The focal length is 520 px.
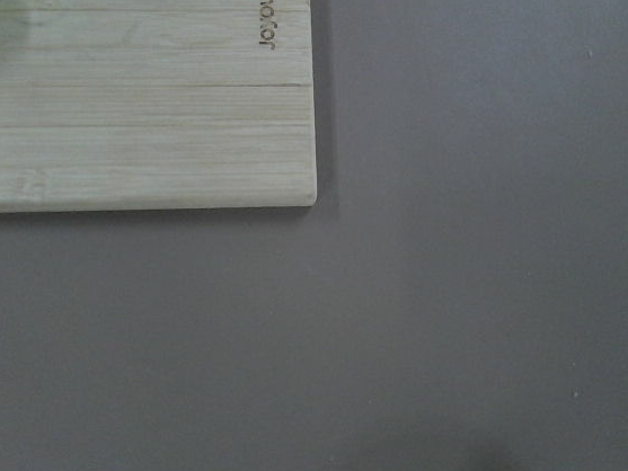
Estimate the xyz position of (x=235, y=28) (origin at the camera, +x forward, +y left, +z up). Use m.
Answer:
(0.293, 0.044, 0.115)

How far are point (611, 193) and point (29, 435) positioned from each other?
0.341m

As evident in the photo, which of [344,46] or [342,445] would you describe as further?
[344,46]

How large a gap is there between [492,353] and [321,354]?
92 mm

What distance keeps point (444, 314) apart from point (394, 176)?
8.2 centimetres

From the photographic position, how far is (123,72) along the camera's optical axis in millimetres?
285

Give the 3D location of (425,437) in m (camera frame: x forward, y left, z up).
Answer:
(0.271, -0.058, -0.106)

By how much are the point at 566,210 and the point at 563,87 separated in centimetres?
7.6

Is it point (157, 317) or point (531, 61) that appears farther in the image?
point (531, 61)

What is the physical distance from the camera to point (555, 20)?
32.1 cm

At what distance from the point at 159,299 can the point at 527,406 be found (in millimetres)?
203

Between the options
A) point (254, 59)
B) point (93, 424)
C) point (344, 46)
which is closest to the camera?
point (93, 424)

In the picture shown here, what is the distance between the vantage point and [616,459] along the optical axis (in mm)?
273

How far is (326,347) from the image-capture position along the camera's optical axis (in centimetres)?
27.7

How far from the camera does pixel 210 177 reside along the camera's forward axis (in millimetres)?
276

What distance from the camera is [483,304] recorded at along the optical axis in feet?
0.935

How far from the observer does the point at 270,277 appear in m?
0.283

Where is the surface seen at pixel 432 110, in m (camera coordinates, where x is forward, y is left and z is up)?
(0.306, -0.069, 0.072)

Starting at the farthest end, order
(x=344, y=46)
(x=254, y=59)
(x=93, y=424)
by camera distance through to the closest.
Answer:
(x=344, y=46) > (x=254, y=59) > (x=93, y=424)

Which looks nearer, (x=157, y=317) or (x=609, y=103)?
(x=157, y=317)

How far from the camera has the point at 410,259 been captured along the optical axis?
288 mm

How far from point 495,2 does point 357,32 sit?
88 millimetres

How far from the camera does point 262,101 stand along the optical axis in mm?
285
